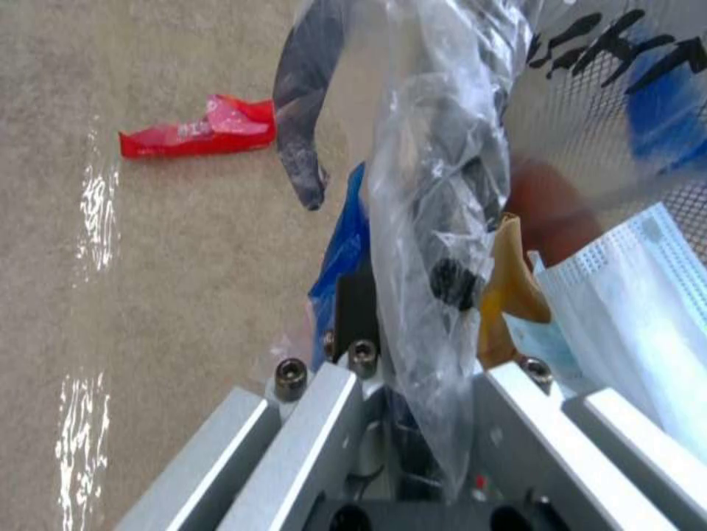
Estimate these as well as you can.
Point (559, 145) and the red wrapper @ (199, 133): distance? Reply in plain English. It comes to 0.456 m.
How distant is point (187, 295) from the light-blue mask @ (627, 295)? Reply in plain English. Just about 0.428 m.
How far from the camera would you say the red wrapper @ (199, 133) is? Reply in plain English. Close to 0.496 m.
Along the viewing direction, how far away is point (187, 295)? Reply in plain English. It's roughly 0.437 m from the lens.
